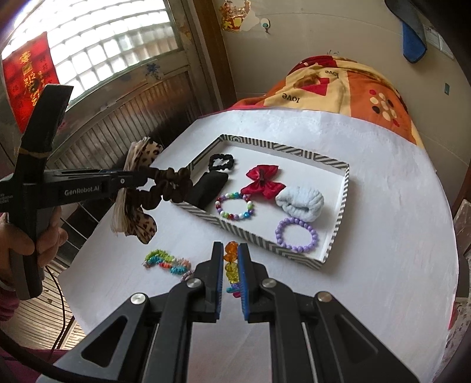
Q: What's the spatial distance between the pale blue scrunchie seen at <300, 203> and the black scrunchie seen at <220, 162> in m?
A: That's roughly 0.234 m.
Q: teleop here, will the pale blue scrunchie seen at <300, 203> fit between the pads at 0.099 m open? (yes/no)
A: yes
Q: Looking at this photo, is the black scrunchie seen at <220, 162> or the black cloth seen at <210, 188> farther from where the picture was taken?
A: It's the black scrunchie.
